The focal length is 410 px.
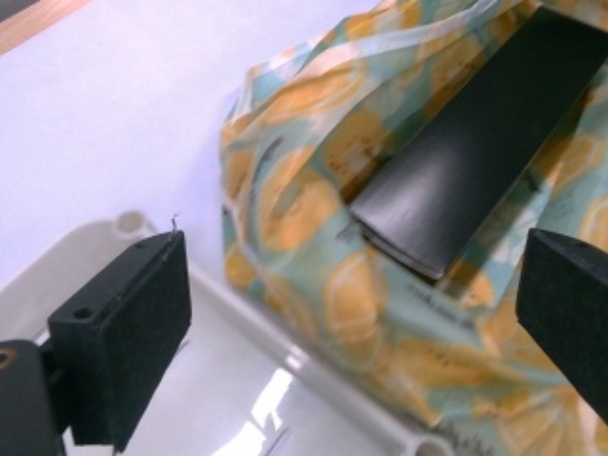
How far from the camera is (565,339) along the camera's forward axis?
81 mm

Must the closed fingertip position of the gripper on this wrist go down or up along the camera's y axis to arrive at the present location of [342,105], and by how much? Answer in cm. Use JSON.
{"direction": "up", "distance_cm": 5.7}

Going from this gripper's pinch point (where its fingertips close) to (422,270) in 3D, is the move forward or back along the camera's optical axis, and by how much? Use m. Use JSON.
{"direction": "forward", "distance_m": 0.046}

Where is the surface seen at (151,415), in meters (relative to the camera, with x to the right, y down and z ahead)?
(-0.069, 0.085, 0.186)

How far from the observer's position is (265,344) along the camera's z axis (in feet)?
0.623

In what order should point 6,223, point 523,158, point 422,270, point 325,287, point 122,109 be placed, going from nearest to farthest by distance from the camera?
point 325,287 < point 422,270 < point 523,158 < point 6,223 < point 122,109

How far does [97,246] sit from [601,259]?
8.14 inches

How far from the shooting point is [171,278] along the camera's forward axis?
87mm

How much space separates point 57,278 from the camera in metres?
0.202

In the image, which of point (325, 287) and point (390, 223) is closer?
point (325, 287)

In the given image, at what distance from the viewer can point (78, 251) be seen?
0.668 feet

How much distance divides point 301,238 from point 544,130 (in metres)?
0.131

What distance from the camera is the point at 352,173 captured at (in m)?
0.218

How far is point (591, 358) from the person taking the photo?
0.074 meters

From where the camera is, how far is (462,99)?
0.658 feet

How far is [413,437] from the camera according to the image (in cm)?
14.5

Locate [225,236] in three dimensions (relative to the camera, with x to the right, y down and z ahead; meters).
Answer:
(-0.041, 0.004, 0.217)

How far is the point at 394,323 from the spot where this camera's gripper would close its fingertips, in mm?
37

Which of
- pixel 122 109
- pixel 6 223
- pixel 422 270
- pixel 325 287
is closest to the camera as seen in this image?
pixel 325 287

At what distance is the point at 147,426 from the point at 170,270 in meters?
0.133

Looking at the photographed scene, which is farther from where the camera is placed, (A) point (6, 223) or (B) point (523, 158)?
(A) point (6, 223)

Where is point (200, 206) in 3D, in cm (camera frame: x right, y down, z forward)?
(-6.1, -1.3, 24.4)

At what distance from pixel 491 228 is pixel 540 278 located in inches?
5.76

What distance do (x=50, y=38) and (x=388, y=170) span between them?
12.28 inches

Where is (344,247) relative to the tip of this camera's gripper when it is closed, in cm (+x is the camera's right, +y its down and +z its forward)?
(0.3, -0.1, 2.7)

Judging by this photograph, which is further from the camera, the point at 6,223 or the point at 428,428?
the point at 6,223
